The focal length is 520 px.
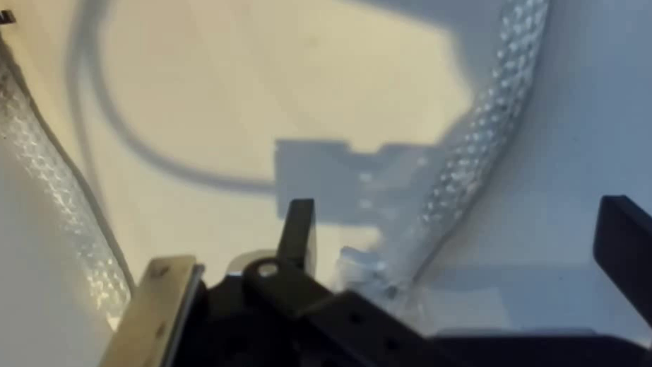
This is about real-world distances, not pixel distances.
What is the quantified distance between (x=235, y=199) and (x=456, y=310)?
9.4cm

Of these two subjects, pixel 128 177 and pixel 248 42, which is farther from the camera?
pixel 128 177

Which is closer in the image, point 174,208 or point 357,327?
point 357,327

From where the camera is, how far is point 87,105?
0.676ft

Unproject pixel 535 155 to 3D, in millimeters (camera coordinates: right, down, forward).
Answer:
(70, -9, 167)

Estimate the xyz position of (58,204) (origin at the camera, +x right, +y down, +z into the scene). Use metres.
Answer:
(-0.108, 0.008, 0.220)

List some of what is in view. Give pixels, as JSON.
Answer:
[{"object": "white braided rope strand", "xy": [519, 43]}]

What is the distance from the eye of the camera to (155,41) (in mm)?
190

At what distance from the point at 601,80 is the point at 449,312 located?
0.320ft

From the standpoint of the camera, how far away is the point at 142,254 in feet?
0.731

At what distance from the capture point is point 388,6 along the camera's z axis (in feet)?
0.540

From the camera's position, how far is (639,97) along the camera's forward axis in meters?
0.153

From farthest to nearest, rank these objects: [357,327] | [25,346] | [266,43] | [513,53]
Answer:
[25,346], [266,43], [513,53], [357,327]

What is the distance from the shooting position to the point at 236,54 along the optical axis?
0.184 m

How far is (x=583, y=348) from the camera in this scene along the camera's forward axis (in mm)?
89

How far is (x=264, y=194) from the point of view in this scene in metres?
0.199

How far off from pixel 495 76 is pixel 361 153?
53mm

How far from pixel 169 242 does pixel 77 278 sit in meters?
0.046
